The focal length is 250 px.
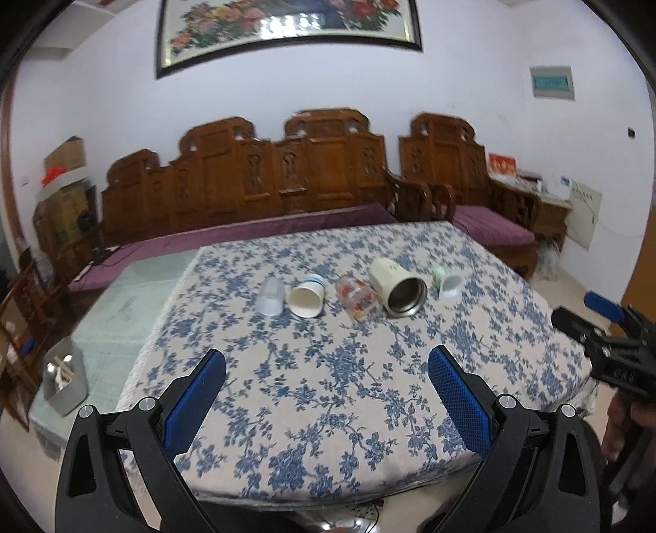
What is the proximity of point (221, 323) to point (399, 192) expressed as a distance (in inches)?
44.65

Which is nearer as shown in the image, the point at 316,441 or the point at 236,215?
the point at 316,441

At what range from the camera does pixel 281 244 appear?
834 mm

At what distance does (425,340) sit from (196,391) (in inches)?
16.91

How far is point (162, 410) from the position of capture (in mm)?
64

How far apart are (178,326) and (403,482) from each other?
534mm

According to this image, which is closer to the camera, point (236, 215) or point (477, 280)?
point (477, 280)

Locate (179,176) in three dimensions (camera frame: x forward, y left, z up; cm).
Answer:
(135.5, 97.5, 67.2)

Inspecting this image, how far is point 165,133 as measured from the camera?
4.060 feet

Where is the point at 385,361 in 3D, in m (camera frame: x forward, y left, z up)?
(0.404, -0.098, -0.140)

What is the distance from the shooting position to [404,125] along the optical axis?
139.1 centimetres

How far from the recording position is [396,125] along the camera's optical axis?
4.559ft

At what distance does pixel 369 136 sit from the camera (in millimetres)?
1389

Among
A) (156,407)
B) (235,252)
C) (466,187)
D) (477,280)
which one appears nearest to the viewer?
(156,407)

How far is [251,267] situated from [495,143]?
1952 mm

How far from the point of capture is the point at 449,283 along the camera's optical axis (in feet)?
1.769

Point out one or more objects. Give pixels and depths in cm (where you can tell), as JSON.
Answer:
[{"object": "table", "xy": [328, 409], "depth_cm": 33.1}, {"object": "grey bin", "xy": [65, 377]}]

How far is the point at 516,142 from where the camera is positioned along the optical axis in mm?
1398
